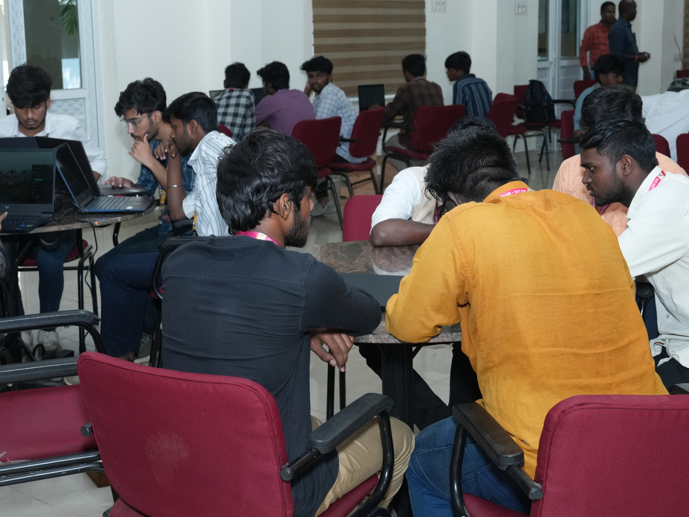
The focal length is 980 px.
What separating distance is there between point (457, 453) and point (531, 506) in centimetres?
20

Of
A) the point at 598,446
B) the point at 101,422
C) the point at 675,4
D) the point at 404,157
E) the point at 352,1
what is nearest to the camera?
the point at 598,446

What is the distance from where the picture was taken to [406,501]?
2.58 m

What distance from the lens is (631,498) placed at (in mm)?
1493

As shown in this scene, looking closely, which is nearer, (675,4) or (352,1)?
(352,1)

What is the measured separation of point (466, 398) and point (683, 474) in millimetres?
1228

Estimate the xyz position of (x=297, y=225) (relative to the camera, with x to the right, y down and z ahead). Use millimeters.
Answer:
(-100, -69, 2055)

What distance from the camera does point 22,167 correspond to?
3.52m

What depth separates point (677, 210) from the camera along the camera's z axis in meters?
2.33

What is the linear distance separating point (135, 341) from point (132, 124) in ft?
3.40

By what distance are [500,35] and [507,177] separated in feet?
26.3

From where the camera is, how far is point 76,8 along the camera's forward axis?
6.93 meters

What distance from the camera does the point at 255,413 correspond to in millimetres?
1553

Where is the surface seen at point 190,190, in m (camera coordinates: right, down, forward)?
(-0.63, -0.28, 3.95)

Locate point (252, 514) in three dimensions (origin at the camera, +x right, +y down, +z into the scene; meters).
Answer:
(-0.16, 0.43, 1.65)

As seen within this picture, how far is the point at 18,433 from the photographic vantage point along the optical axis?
225cm

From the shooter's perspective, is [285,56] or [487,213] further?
[285,56]

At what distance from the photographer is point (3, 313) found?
138 inches

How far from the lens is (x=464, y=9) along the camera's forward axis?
9899 millimetres

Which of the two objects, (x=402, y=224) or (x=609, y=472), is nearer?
(x=609, y=472)

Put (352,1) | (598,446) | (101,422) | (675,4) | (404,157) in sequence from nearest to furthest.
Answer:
(598,446) → (101,422) → (404,157) → (352,1) → (675,4)

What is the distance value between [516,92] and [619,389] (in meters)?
8.59

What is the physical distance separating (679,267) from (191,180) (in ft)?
6.98
